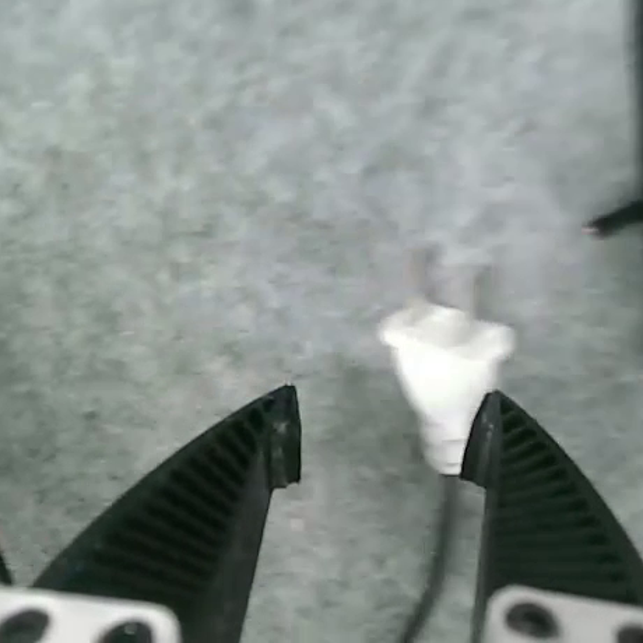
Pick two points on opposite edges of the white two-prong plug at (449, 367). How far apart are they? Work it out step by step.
Actual span ≈ 2.9 cm
Edges: (378, 336), (495, 387)
Span in pixels = √((495 - 378)² + (387 - 336)²) = 128 px
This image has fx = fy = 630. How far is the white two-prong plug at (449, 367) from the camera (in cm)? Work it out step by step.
Depth = focal length × actual span / span in pixels = 630 × 2.9 / 128 = 14.3 cm
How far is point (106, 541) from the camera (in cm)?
8.3
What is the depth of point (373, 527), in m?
0.166
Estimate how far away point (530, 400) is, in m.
0.149
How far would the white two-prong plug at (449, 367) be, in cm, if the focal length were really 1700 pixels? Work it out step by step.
Depth = focal length × actual span / span in pixels = 1700 × 2.9 / 128 = 38.5 cm
